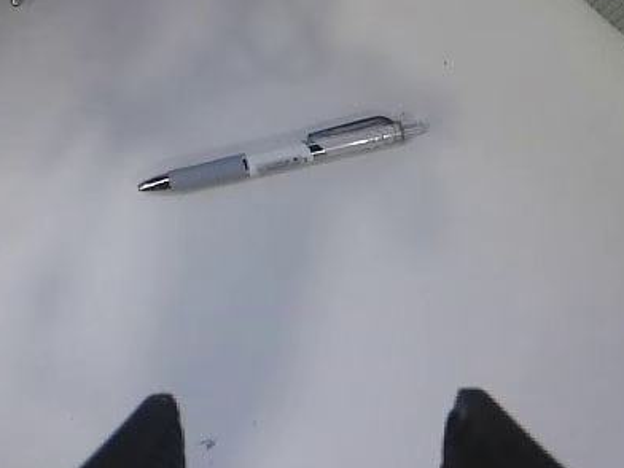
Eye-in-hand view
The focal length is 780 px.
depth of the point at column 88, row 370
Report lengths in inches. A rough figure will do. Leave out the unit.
15

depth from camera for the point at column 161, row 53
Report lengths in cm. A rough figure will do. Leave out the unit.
41

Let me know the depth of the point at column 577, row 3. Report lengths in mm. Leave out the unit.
430

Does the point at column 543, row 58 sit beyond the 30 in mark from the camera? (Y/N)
N

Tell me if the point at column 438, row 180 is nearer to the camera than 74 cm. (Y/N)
Y

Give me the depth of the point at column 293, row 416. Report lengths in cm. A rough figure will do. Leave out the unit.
39

